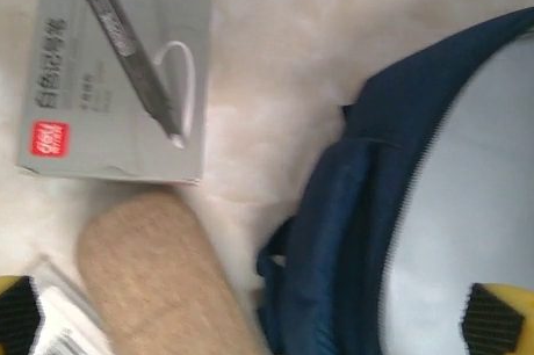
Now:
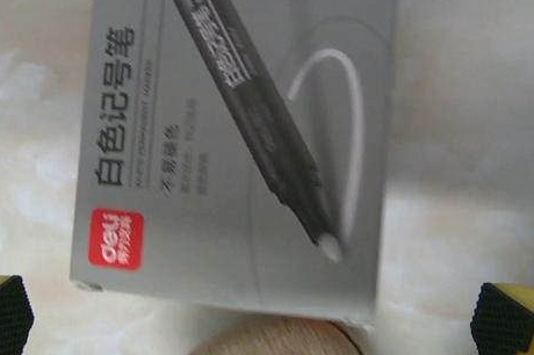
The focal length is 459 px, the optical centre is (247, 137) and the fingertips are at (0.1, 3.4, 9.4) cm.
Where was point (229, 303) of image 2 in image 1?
[119, 175]
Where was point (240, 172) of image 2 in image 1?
[128, 101]
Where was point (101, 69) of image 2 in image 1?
[43, 41]
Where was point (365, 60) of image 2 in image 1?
[195, 48]
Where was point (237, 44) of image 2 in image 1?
[128, 34]
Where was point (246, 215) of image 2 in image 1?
[132, 124]
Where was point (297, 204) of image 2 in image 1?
[160, 118]
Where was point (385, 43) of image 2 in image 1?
[205, 41]
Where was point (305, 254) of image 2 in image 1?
[164, 144]
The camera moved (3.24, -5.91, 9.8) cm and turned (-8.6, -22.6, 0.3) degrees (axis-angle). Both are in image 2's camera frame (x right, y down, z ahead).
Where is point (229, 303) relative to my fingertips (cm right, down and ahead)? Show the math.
In image 1: (119, 175)
Lens distortion: small
Corrected for the turn = (119, 175) rotated by (8.6, 22.6, -0.3) degrees = (304, 105)
Shift in y = 105 − 303 = -198 px
Pixels from centre = 105 − 137 = -32 px
Depth = (focal length × move down − pixels from centre × move ahead) / shift = (459 × (-5.91) − (-32) × 9.8) / (-198) = (-2712.69 − (-313.6)) / (-198) = -2399.09 / (-198) = 12.1 cm
Right of the camera = (x − centre x) × depth / focal length = (229 − 247) × 12.1 / 459 = -0.5 cm
Down from the camera = (y − centre y) × depth / focal length = (303 − 137) × 12.1 / 459 = 4.4 cm
From the fingertips = (right, down, depth) − fingertips = (-0.5, 4.4, 12.1) − (0.1, 3.4, 9.4) = (-0.6, 1.0, 2.7) cm
Would closing now pinch that exact spot? no
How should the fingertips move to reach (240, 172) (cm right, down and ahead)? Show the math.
In image 1: (128, 101)
Lens distortion: small
Corrected for the turn = (128, 101) rotated by (8.6, 22.6, -0.3) degrees = (311, 31)
Shift in y = 31 − 172 = -141 px
Pixels from centre = 31 − 137 = -106 px
Depth = (focal length × move down − pixels from centre × move ahead) / shift = (459 × (-5.91) − (-106) × 9.8) / (-141) = (-2712.69 − (-1038.8)) / (-141) = -1673.89 / (-141) = 11.9 cm
Right of the camera = (x − centre x) × depth / focal length = (240 − 247) × 11.9 / 459 = -0.2 cm
Down from the camera = (y − centre y) × depth / focal length = (172 − 137) × 11.9 / 459 = 0.9 cm
From the fingertips = (right, down, depth) − fingertips = (-0.2, 0.9, 11.9) − (0.1, 3.4, 9.4) = (-0.3, -2.5, 2.5) cm
Would closing now pinch that exact spot? no
